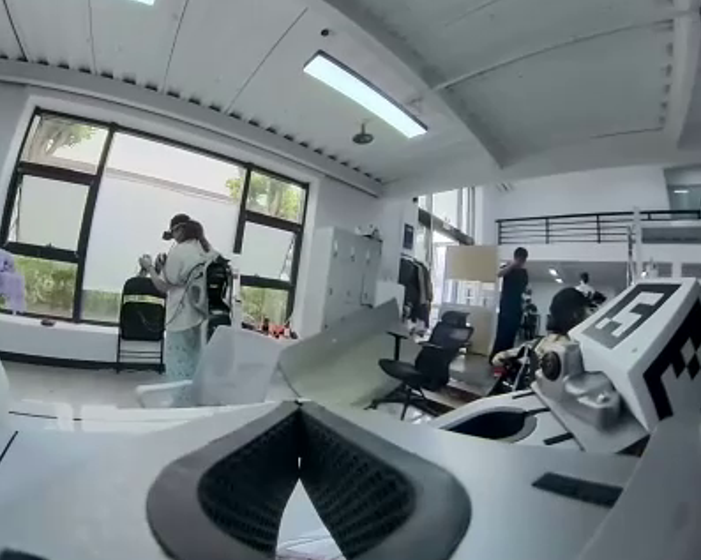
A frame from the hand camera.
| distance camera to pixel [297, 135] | 2.9 meters |
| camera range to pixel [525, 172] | 2.8 meters |
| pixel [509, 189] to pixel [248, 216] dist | 5.4 meters |
